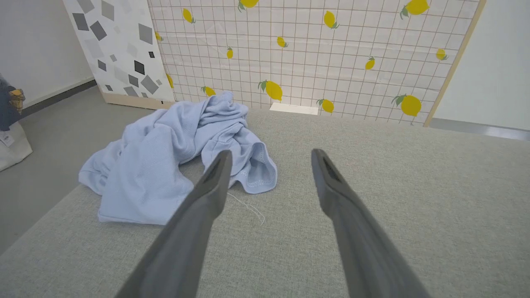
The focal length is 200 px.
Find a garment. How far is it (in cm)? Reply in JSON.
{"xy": [165, 157], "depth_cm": 23.2}
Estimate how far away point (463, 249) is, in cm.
19.1
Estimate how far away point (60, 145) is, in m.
0.98
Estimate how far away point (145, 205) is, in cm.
21.2
